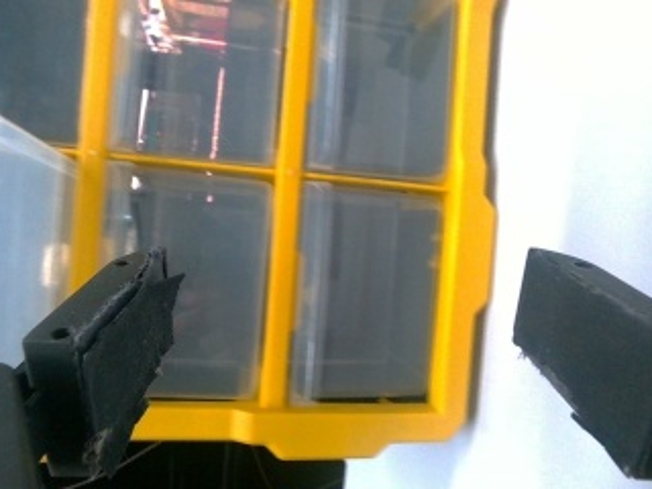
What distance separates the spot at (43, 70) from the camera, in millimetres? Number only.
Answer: 206
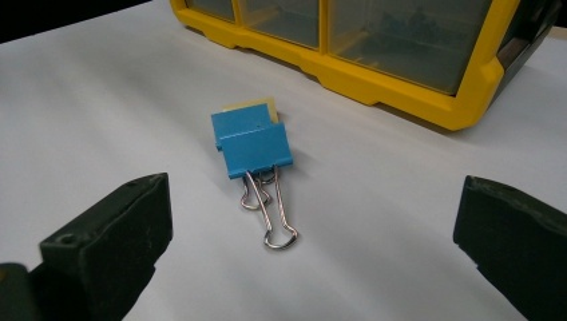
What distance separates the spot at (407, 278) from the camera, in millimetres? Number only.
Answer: 142
